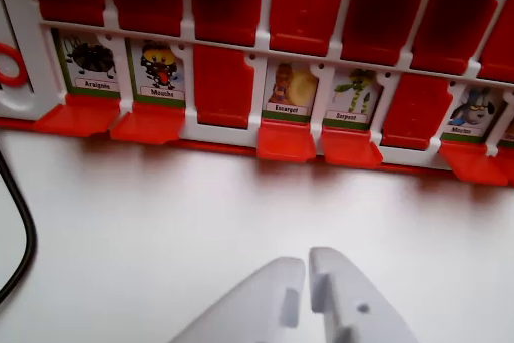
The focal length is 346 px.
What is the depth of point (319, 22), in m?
0.144
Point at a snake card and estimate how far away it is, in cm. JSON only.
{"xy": [351, 97], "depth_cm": 17.3}
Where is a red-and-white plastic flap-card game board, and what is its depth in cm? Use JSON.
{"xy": [247, 133], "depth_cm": 17.8}
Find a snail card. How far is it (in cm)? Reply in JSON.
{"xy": [290, 90], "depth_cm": 17.0}
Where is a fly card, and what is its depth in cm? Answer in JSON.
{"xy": [161, 72], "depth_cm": 16.5}
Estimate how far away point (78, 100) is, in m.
0.168
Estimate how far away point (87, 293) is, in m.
0.184
